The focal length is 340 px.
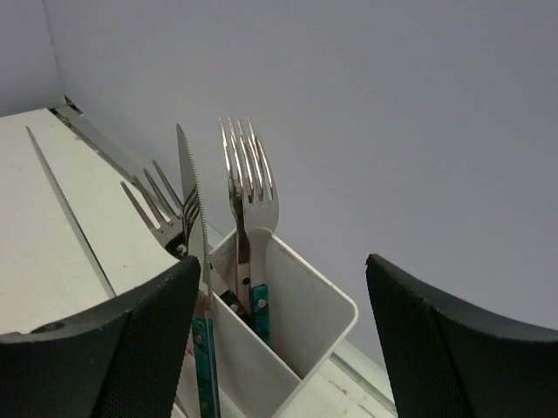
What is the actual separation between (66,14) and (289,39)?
1.191ft

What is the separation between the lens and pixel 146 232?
0.373 meters

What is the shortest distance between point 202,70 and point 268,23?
0.309 ft

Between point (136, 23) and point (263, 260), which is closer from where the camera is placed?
point (263, 260)

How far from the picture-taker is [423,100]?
0.696 ft

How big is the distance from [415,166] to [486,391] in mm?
190

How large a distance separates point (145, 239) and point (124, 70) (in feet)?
0.687

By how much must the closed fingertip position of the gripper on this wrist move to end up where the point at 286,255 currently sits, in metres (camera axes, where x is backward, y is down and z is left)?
(-0.069, 0.008, -0.002)

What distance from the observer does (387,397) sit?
0.979ft

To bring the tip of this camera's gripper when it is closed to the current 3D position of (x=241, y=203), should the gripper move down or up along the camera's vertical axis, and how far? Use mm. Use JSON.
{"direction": "up", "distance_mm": 25}

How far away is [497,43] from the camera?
0.580ft

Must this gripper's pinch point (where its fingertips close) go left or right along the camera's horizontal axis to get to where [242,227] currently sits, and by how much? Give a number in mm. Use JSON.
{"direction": "left", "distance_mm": 26}

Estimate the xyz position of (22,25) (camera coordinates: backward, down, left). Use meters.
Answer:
(-0.459, -0.256, 0.357)

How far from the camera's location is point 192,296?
13.7cm

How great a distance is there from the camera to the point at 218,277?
211 millimetres

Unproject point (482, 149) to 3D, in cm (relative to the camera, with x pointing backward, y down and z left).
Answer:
(-20.2, -3.9, -11.7)

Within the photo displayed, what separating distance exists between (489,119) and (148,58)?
0.339 metres

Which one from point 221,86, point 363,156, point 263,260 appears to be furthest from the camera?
point 221,86

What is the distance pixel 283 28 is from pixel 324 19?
0.119 ft

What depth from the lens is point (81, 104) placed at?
1.689ft

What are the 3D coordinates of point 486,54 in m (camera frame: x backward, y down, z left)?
(-0.182, -0.086, -0.108)

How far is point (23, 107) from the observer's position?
0.509 metres

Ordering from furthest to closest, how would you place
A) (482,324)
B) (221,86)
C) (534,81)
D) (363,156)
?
(221,86), (363,156), (534,81), (482,324)

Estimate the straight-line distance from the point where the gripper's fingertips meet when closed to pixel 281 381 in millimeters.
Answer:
85

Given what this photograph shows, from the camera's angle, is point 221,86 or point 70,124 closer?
point 221,86

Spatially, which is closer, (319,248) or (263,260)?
(263,260)

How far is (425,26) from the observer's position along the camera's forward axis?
0.194m
